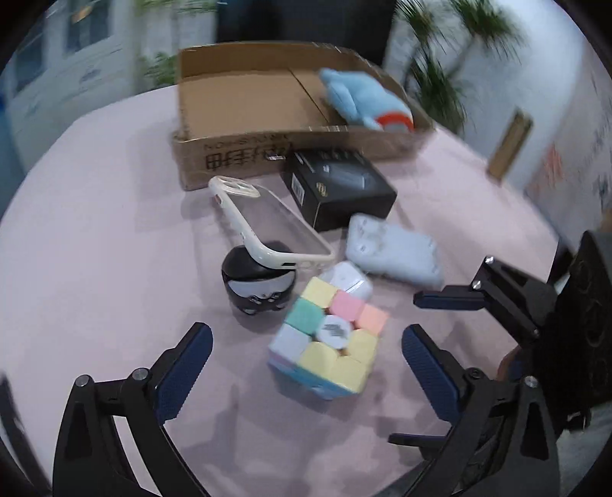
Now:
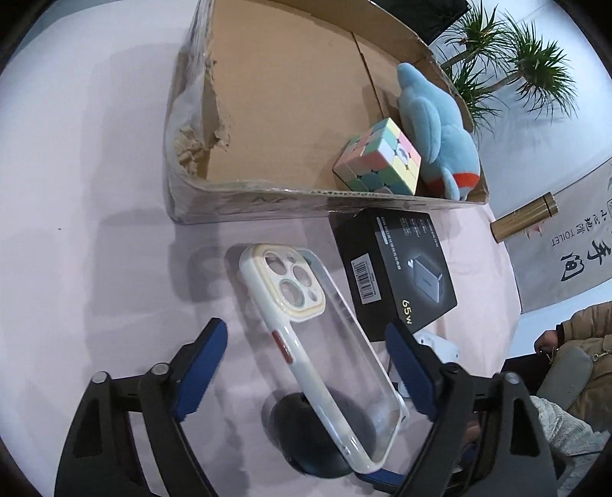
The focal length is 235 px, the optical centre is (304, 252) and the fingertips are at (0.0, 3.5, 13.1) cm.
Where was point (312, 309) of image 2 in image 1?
[244, 191]
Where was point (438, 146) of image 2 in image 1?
[353, 106]
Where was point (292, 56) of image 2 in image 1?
[243, 99]
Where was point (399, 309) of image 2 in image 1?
[314, 191]
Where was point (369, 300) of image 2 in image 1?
[302, 199]
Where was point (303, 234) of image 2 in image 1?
[260, 183]
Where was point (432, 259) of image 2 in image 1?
[354, 167]
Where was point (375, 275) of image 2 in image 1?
[299, 182]
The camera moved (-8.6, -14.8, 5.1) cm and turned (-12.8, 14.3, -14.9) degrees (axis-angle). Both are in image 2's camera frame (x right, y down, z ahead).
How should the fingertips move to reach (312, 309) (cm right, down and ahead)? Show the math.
Match in image 1: (244, 191)
Lens distortion: small
Without the rotation = (244, 191) rotated by (12.8, -14.3, 14.9) degrees = (196, 96)
Shift in y = 96 - 309 = -213 px
Pixels from centre = 96 - 252 = -156 px
Depth = (focal length * move down - pixels from centre * move ahead) / shift = (235 * (-14.8) - (-156) * 5.1) / (-213) = (-3478 - (-795.6)) / (-213) = -2682.4 / (-213) = 12.6 cm
Right of the camera = (x - centre x) * depth / focal length = (312 - 304) * 12.6 / 235 = 0.4 cm
Down from the camera = (y - centre y) * depth / focal length = (309 - 252) * 12.6 / 235 = 3.1 cm
From the fingertips = (right, down, depth) - fingertips = (0.4, 3.1, 12.6) - (0.0, 3.5, 13.1) = (0.4, -0.4, -0.5) cm
Between the fingers? yes
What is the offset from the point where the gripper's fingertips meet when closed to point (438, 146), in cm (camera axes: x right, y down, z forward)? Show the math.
Match in image 1: (353, 106)
Lens distortion: too large to triangulate
Depth ~ 21.7 cm
Right of the camera ~ 15.4 cm
Down from the camera ~ -12.1 cm
From the fingertips = (right, down, depth) - fingertips = (15.4, -12.1, 21.7) - (0.0, 3.5, 13.1) = (15.4, -15.6, 8.6) cm
Between the fingers? no
